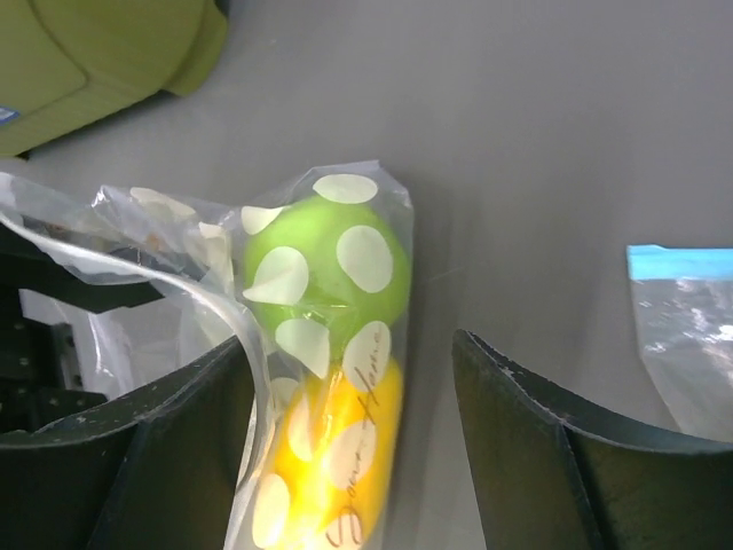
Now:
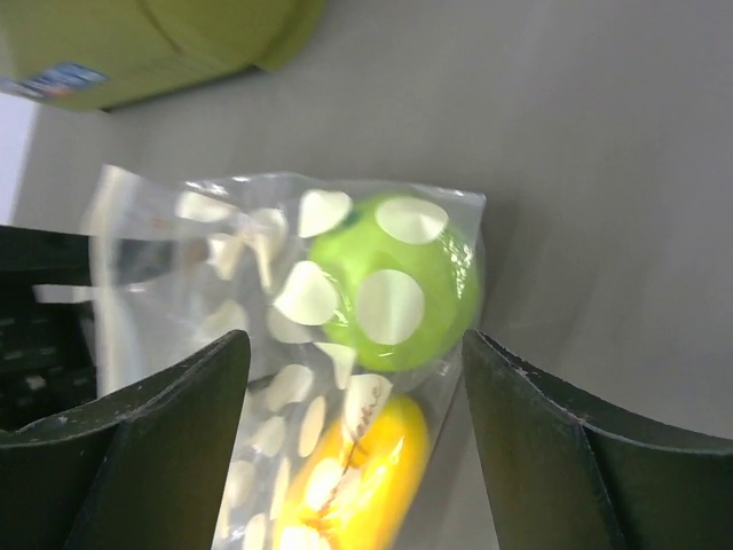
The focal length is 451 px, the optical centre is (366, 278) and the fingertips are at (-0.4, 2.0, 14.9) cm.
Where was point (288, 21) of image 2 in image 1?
[193, 43]
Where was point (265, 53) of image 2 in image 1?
[175, 75]
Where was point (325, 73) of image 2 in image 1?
[235, 89]
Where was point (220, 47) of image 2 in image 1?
[129, 69]
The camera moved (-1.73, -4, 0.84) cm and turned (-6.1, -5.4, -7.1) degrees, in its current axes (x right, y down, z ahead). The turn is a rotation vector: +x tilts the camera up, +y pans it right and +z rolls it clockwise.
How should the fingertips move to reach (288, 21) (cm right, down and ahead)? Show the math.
Same point in image 1: (193, 43)
Lens distortion: small
Corrected for the turn = (193, 43) rotated by (6.1, 5.4, 7.1) degrees = (265, -32)
Shift in y = -32 − 21 = -53 px
Pixels from centre = -32 − 278 = -310 px
Depth = (focal length × move down − pixels from centre × move ahead) ÷ shift = (451 × (-4) − (-310) × 0.84) ÷ (-53) = (-1804 − (-260.4)) ÷ (-53) = -1543.6 ÷ (-53) = 29.1 cm
Right of the camera ≈ -5.1 cm
Down from the camera ≈ -16.8 cm
From the fingertips = (right, down, depth) − fingertips = (-5.1, -16.8, 29.1) − (-0.4, 2.0, 14.9) = (-4.7, -18.8, 14.2) cm
Would the fingertips close on that exact spot? no
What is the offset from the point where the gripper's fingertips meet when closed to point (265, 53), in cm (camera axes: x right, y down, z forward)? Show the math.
Same point in image 1: (175, 75)
Lens distortion: small
Corrected for the turn = (175, 75) rotated by (6.1, 5.4, 7.1) degrees = (244, 2)
Shift in y = 2 − 53 = -51 px
Pixels from centre = 2 − 278 = -276 px
Depth = (focal length × move down − pixels from centre × move ahead) ÷ shift = (451 × (-4) − (-276) × 0.84) ÷ (-51) = (-1804 − (-231.84)) ÷ (-51) = -1572.16 ÷ (-51) = 30.8 cm
Right of the camera ≈ -7.0 cm
Down from the camera ≈ -15.6 cm
From the fingertips = (right, down, depth) − fingertips = (-7.0, -15.6, 30.8) − (-0.4, 2.0, 14.9) = (-6.6, -17.6, 15.9) cm
Would the fingertips close on that exact spot? no
